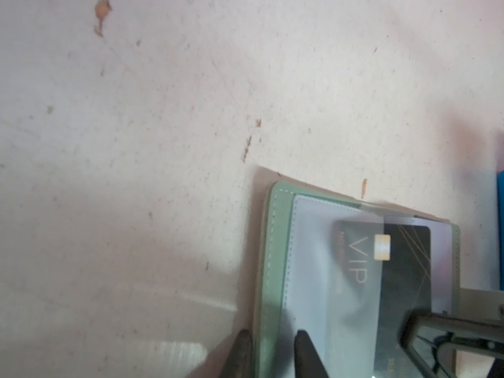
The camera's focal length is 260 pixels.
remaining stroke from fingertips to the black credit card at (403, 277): 4 cm
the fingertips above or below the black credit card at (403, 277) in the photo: below
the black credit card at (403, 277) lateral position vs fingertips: 6 cm right
